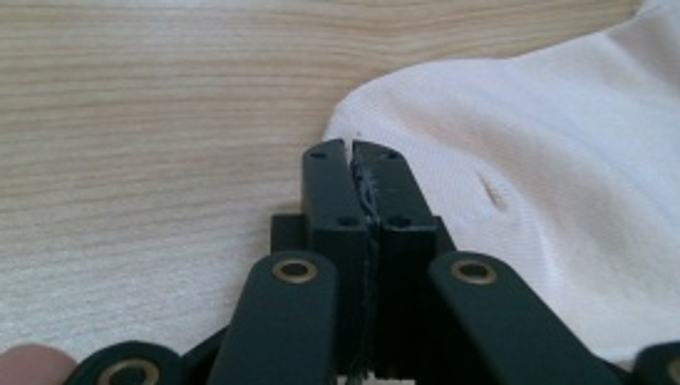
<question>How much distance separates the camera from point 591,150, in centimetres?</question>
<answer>12.5 centimetres</answer>
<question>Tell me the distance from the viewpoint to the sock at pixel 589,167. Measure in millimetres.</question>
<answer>119 millimetres</answer>
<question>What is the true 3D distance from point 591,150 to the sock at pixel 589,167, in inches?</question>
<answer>0.3 inches</answer>
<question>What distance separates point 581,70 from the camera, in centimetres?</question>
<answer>15.9 centimetres</answer>
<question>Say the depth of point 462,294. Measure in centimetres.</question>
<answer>7.0 centimetres</answer>
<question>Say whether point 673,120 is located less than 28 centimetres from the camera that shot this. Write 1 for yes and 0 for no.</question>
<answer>1</answer>
